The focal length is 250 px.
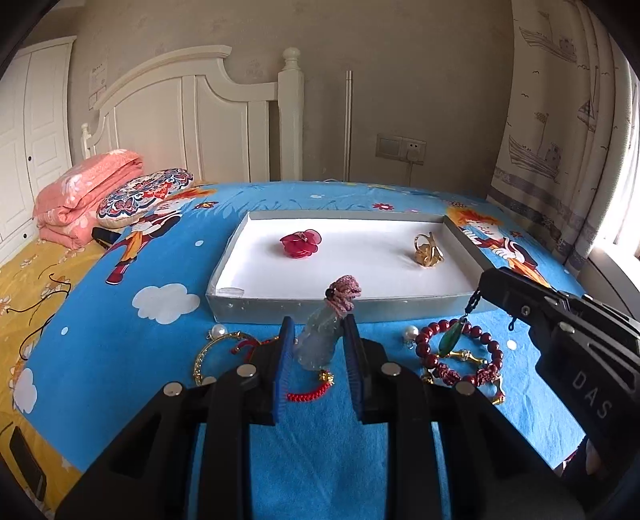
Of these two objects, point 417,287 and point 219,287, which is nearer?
point 219,287

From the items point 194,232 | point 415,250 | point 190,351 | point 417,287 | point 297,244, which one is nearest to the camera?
point 190,351

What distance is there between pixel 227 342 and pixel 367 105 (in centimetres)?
84.1

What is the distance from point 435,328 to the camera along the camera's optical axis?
19.2cm

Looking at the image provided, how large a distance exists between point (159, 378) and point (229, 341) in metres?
0.071

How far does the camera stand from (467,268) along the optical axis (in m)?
0.276

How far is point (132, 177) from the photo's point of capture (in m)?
0.875

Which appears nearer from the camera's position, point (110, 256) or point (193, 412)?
point (193, 412)

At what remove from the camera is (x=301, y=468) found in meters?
0.110

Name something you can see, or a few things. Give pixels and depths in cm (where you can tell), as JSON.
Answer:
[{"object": "grey tray", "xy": [279, 310]}, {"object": "red bead bracelet", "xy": [486, 346]}, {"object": "patterned pillow", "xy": [145, 198], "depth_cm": 57.0}, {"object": "pale jade pendant", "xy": [316, 346], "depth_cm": 12.3}, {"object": "gold ring", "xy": [428, 250]}, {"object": "loose pearl", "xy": [411, 332], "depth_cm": 18.8}]

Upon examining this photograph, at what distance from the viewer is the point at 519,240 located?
0.364 metres

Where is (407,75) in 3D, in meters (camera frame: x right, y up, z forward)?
(0.299, 0.639, 0.622)

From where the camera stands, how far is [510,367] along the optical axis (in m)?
0.159

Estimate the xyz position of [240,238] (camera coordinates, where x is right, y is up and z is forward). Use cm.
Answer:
(-9.6, 3.0, 28.8)

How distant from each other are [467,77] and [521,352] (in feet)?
2.934

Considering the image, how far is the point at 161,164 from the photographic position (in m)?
0.930

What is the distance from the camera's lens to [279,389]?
71 millimetres

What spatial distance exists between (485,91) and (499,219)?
1.808 feet
